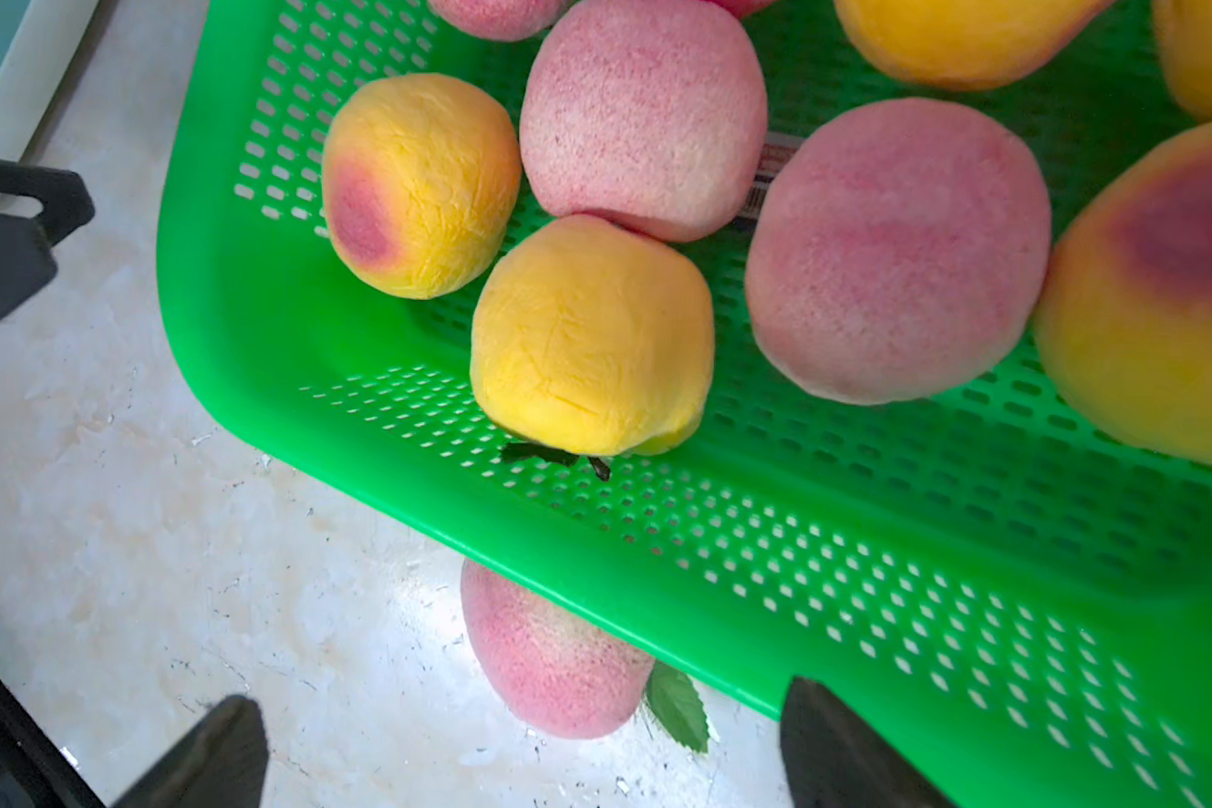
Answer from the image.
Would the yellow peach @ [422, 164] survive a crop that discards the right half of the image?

Yes.

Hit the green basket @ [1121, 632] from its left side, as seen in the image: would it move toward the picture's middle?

No.

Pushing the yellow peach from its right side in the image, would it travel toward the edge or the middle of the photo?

The edge.

